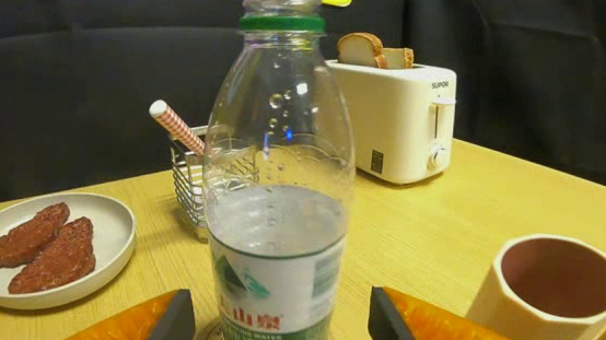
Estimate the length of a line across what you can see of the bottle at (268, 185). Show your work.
Real size ≈ 5.7 cm
Edge pixels: (202, 185), (352, 185)
Size in pixels = 352 − 202 = 150 px
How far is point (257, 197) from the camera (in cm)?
12.6
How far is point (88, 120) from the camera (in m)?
0.478
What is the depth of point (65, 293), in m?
0.208
